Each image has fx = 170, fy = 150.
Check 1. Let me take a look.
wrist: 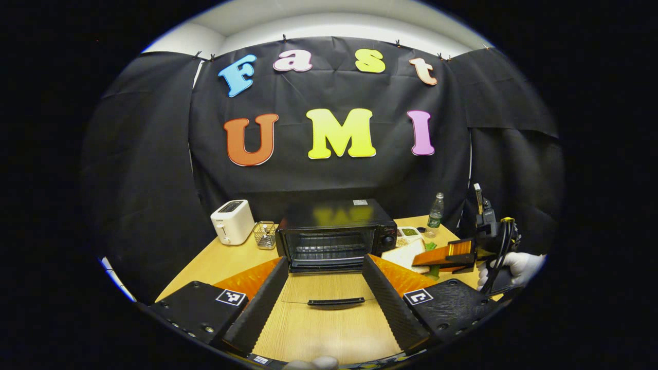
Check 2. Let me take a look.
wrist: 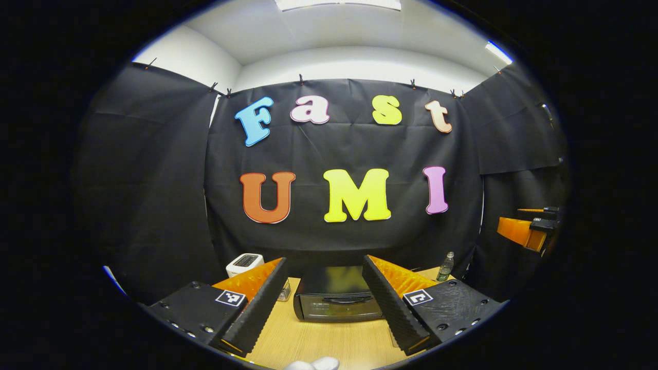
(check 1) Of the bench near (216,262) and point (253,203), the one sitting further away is point (253,203).
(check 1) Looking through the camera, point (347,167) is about 30.5 inches away.
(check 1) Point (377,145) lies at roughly 29.9 inches from the camera.
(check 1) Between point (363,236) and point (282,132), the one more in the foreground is point (363,236).
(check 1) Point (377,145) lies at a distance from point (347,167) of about 7.9 inches.
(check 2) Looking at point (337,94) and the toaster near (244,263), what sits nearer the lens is the toaster near (244,263).
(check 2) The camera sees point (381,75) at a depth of 34.4 inches.
